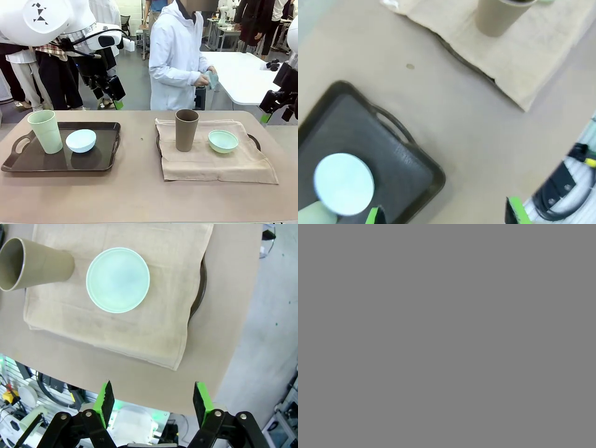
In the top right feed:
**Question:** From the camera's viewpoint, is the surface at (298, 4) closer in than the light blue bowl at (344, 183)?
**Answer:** no

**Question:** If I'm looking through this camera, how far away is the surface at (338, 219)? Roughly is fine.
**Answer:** 40 cm

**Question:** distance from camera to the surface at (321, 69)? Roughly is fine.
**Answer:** 42 cm

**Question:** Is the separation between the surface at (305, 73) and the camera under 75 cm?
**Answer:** yes

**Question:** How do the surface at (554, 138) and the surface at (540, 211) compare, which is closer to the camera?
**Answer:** the surface at (554, 138)

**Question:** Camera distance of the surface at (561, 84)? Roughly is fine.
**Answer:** 44 cm

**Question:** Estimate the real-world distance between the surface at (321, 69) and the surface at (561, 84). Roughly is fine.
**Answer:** 51 cm

